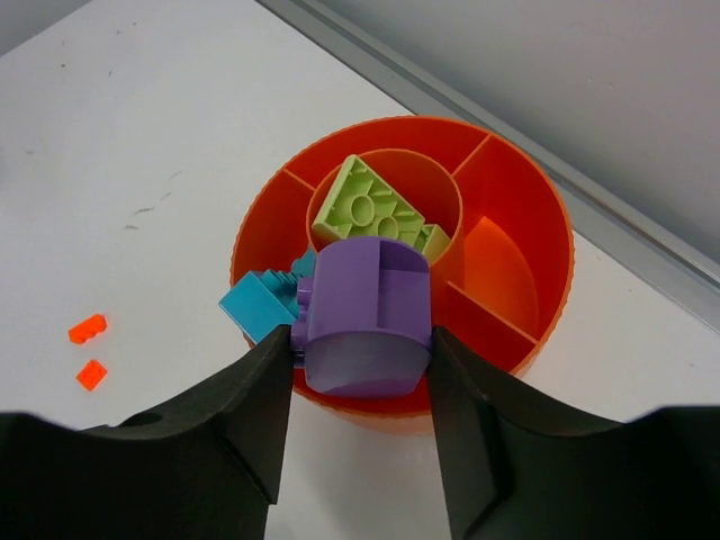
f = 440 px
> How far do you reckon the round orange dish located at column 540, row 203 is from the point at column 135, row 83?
42.4 centimetres
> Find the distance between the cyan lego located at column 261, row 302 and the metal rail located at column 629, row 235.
24.9 centimetres
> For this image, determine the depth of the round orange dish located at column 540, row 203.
20.5 centimetres
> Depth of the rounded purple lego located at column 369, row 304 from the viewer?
12.5 centimetres
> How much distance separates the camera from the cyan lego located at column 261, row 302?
17.1 centimetres
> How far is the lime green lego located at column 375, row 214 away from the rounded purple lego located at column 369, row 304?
6.8 centimetres
